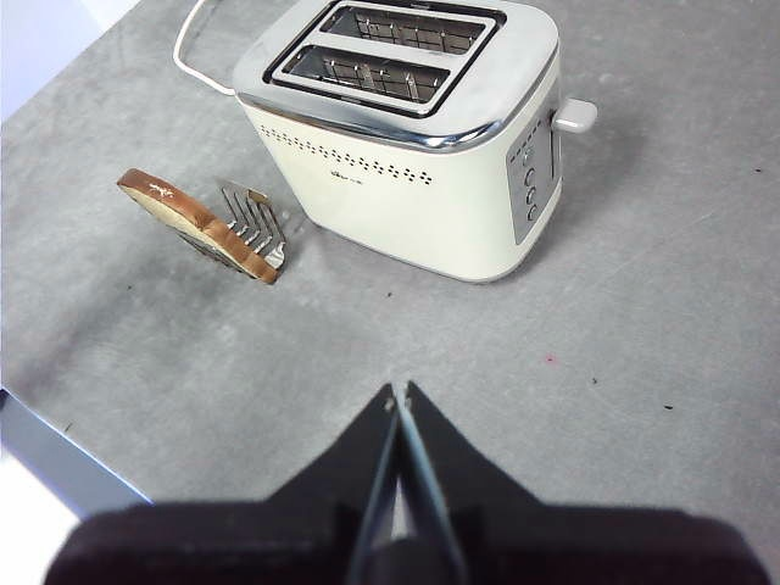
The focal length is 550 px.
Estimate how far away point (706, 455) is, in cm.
37.9
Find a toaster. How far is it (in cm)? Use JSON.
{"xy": [410, 121], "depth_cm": 36.3}
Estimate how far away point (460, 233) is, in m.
0.425
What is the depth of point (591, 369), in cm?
43.0
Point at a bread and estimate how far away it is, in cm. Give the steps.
Location: (168, 204)
Edges: (127, 172), (272, 281)
Size in pixels = √((272 - 127)² + (281 - 172)²) = 181 px
Real size ≈ 16.0 cm
Depth = focal length · real size / size in pixels = 550 · 16.0 / 181 = 48.6 cm
